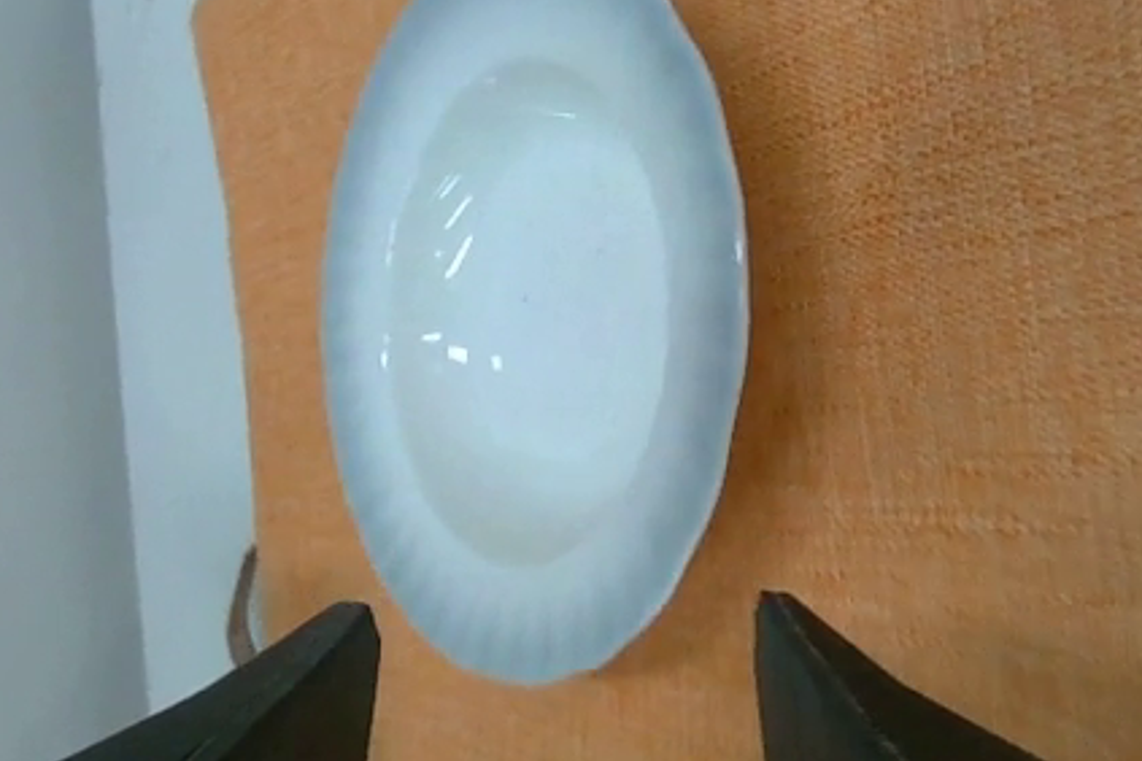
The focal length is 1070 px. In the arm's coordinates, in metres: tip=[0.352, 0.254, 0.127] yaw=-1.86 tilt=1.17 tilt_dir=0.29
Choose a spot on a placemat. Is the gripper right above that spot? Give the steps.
Placemat: at (1092, 103)
Going straight down, the gripper lands at: (948, 579)
Error right in the image: about 0.032 m
Error up in the image: about 0.082 m
Image right, in the arm's axes = (cos(yaw), sin(yaw)) = (cos(-1.86), sin(-1.86)) = (-0.285, -0.958)
Image up, in the arm's axes = (-sin(yaw), cos(yaw)) = (0.958, -0.285)
Move = error right * image right + error up * image up = 0.032 * (-0.285, -0.958) + 0.082 * (0.958, -0.285) = (0.069, -0.054) m
New position = tip + move = (0.352, 0.254) + (0.069, -0.054) = (0.421, 0.200) m
Length of the move = sqrt(0.069^2 + (-0.054)^2) = 0.088 m
Lined up (within 0.02 m)? 0.088 >= 0.02, so no
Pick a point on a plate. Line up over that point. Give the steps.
Plate: at (533, 284)
Going straight down, the gripper lands at: (948, 579)
Error right in the image: about -0.121 m
Error up in the image: about 0.075 m
Image right, in the arm's axes = (cos(yaw), sin(yaw)) = (cos(-1.86), sin(-1.86)) = (-0.285, -0.958)
Image up, in the arm's axes = (-sin(yaw), cos(yaw)) = (0.958, -0.285)
Move = error right * image right + error up * image up = -0.121 * (-0.285, -0.958) + 0.075 * (0.958, -0.285) = (0.106, 0.095) m
New position = tip + move = (0.352, 0.254) + (0.106, 0.095) = (0.458, 0.349) m
Length of the move = sqrt(0.106^2 + 0.095^2) = 0.142 m
Lined up already (within 0.02 m)? 0.142 >= 0.02, so no
